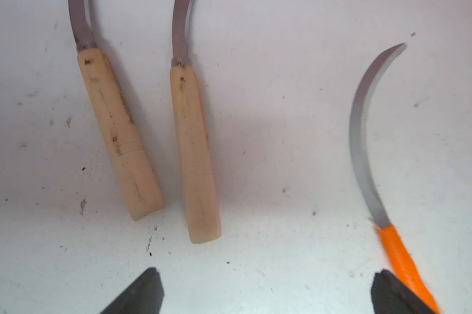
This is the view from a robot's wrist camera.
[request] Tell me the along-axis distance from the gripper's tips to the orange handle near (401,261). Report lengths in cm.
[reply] 7.1 cm.
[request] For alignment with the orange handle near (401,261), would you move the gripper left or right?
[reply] Right.
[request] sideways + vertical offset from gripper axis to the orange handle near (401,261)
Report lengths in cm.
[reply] Right by 11.2 cm and down by 7.7 cm.
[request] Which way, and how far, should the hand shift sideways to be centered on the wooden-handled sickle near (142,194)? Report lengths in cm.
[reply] Left by 8.3 cm.
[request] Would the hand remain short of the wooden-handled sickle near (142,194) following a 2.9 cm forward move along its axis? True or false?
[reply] True.
